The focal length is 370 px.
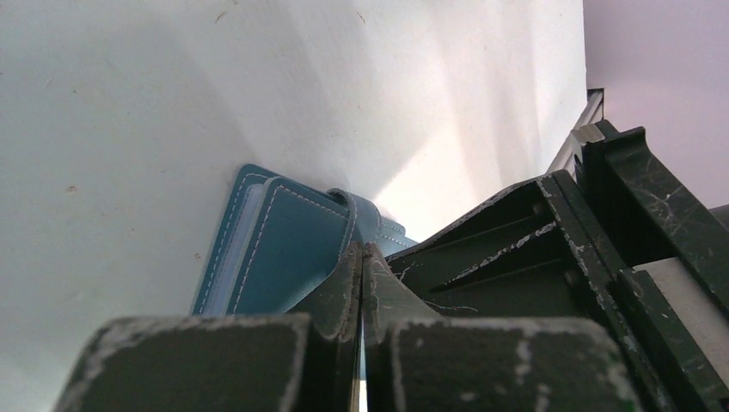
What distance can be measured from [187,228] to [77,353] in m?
0.045

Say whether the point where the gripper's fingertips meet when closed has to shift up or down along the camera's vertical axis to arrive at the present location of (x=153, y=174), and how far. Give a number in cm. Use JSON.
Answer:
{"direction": "up", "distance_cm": 2.8}

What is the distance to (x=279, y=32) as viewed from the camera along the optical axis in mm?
139

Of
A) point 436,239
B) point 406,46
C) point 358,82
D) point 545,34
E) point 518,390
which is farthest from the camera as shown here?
point 545,34

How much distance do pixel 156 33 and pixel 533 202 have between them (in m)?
0.134

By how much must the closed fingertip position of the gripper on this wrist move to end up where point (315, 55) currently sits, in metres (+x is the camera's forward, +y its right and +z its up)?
(0.003, -0.020, 0.081)

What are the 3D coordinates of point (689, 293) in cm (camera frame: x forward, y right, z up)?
(7.5, 6.6, -1.8)

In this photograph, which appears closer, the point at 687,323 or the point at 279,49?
the point at 687,323

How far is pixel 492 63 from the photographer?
0.893 ft

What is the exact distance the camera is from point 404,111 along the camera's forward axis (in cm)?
20.1

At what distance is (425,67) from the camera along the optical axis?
0.212 m

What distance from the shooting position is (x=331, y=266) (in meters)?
0.146

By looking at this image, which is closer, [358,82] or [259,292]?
[259,292]

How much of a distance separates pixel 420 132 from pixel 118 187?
0.507ft

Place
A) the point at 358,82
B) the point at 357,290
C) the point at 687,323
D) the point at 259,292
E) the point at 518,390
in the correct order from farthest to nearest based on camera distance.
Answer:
1. the point at 358,82
2. the point at 259,292
3. the point at 357,290
4. the point at 687,323
5. the point at 518,390

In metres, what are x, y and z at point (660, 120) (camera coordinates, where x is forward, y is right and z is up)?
(0.513, 0.413, 0.122)

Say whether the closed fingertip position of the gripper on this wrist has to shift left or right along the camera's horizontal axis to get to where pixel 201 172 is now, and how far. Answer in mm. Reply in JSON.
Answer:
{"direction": "left", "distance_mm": 54}

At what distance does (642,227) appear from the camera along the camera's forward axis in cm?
11.1

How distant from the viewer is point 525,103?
32.9cm

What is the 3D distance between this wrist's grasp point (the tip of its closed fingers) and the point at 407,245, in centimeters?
6.1

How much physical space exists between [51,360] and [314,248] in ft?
0.266

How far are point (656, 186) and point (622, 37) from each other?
51.9 centimetres

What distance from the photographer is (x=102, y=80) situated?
0.330 ft

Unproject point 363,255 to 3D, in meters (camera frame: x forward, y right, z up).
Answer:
(0.128, -0.001, -0.017)

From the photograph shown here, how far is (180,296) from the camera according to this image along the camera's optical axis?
122 mm

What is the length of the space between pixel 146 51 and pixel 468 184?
0.210 meters

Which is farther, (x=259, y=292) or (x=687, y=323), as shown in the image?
(x=259, y=292)
